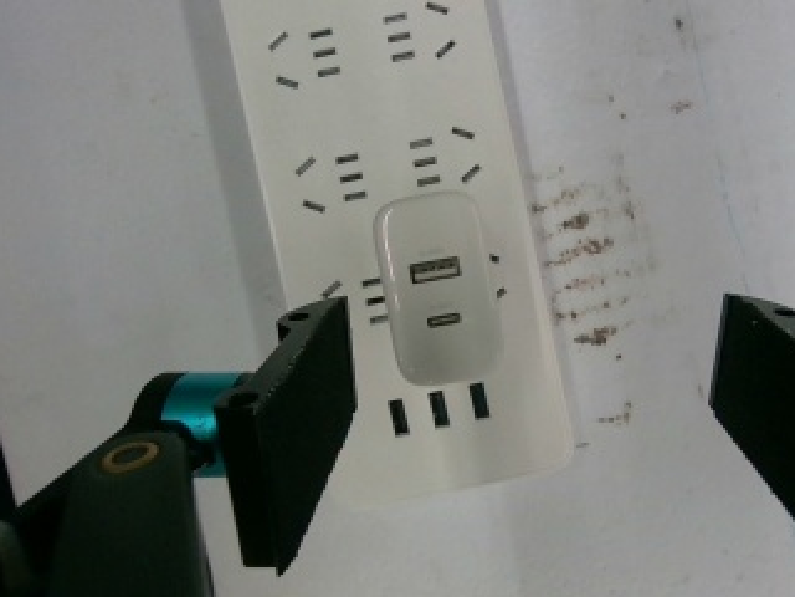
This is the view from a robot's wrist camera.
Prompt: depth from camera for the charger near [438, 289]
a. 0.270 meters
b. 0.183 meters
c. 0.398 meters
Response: b. 0.183 meters

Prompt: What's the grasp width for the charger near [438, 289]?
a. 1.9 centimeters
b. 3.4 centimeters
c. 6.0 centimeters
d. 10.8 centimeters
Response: b. 3.4 centimeters

